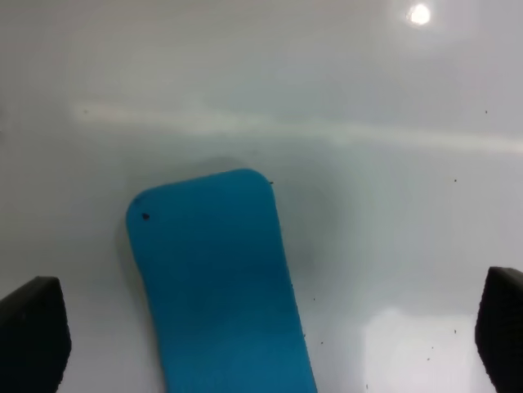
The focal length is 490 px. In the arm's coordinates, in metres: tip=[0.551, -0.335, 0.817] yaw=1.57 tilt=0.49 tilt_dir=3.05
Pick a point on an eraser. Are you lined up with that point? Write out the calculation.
Eraser: pixel (220, 286)
Where the gripper would land: (265, 301)
Offset right in the image ≈ -0.016 m
Offset up in the image ≈ 0.006 m
Image right, in the arm's axes = (cos(yaw), sin(yaw)) = (cos(1.57), sin(1.57)) = (0.001, 1.000)
Image up, in the arm's axes = (-sin(yaw), cos(yaw)) = (-1.000, 0.001)
Move = offset right * image right + offset up * image up = -0.016 * (0.001, 1.000) + 0.006 * (-1.000, 0.001) = (-0.006, -0.016) m
Target = tip + move = (0.551, -0.335) + (-0.006, -0.016) = (0.545, -0.351) m
Length of the move = sqrt((-0.006)^2 + (-0.016)^2) = 0.017 m
Lined up (within 0.02 m)? 0.017 < 0.02, so yes
